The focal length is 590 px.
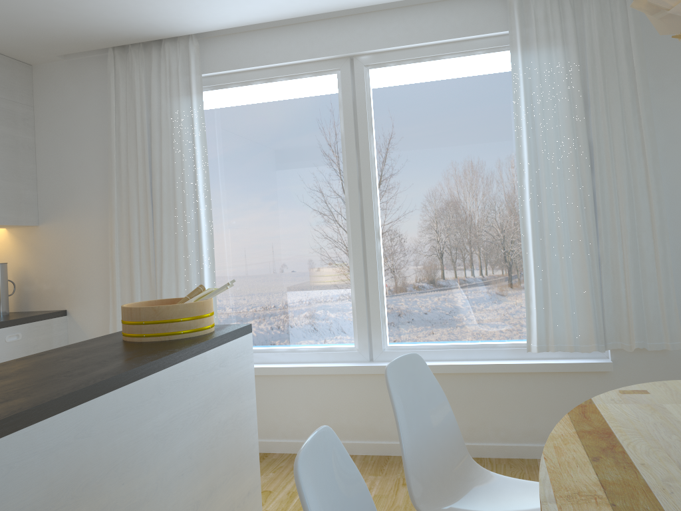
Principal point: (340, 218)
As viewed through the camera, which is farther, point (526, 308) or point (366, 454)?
point (366, 454)

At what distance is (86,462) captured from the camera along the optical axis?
60.7 inches

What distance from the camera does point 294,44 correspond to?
148 inches

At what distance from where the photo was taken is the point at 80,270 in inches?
161

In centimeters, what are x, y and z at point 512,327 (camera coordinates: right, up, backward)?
(102, -64, -348)

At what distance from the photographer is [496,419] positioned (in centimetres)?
340

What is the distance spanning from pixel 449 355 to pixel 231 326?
58.9 inches

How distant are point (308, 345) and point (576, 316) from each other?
63.8 inches

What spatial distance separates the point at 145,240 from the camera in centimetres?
389

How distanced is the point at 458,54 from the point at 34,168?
3016 millimetres

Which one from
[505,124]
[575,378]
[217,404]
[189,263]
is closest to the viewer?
[217,404]

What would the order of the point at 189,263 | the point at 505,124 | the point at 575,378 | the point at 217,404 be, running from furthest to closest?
1. the point at 189,263
2. the point at 505,124
3. the point at 575,378
4. the point at 217,404

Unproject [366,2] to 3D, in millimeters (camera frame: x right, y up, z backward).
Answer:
(152, 1280, -3490)

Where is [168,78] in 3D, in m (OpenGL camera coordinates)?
(-1.13, 0.92, -3.89)

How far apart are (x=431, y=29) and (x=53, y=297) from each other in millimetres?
3124

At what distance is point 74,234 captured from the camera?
410 cm

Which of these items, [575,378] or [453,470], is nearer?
[453,470]

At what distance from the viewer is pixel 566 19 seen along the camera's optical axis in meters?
3.31

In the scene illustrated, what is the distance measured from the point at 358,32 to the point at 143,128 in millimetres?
1542

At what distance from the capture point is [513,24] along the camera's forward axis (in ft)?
11.2

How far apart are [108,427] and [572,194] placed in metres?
2.61

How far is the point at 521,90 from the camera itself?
3.36m

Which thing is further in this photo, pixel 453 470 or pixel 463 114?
pixel 463 114
